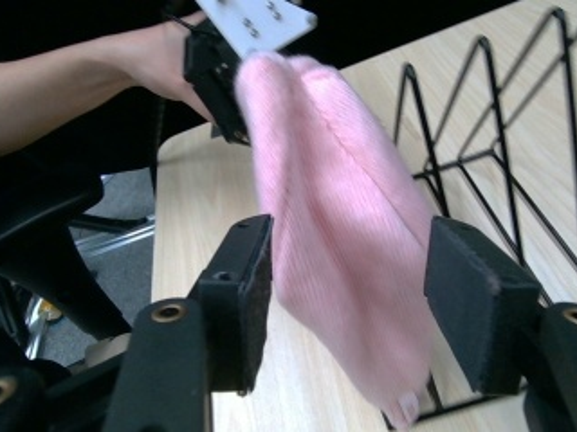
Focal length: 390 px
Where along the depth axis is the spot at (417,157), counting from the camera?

35.8 centimeters

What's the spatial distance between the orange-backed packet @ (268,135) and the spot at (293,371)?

no orange-backed packet in this image

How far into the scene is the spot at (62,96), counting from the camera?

36.9 centimeters

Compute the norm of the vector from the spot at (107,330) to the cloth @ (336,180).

56.0 centimeters

